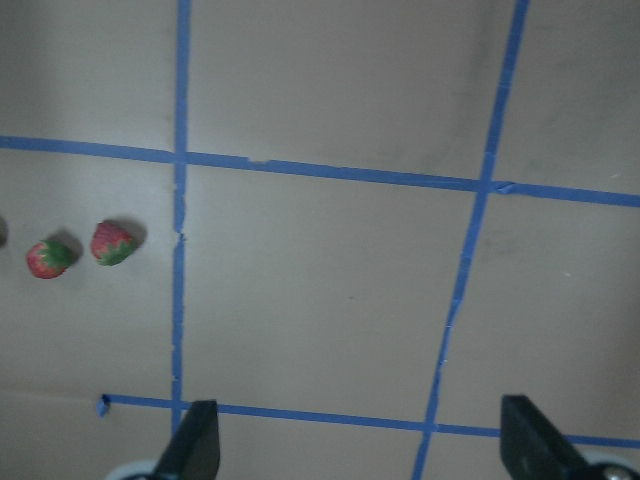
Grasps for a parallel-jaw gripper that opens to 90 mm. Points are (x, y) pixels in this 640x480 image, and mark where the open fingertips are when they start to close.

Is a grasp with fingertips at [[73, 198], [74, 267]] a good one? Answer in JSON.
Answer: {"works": false, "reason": "misses"}

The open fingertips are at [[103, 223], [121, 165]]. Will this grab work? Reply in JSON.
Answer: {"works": false, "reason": "finger_hits_object"}

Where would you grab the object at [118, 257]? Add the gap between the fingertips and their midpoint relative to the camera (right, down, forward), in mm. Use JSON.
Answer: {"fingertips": [[91, 213], [138, 265]], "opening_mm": 55, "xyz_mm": [-169, -2, 381]}

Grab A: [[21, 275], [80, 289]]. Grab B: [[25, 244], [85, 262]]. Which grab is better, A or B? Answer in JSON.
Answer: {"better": "B", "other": "slips"}

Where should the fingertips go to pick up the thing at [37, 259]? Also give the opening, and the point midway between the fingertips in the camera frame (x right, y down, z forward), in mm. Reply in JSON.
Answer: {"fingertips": [[34, 229], [75, 279]], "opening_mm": 52, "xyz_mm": [-222, 10, 386]}

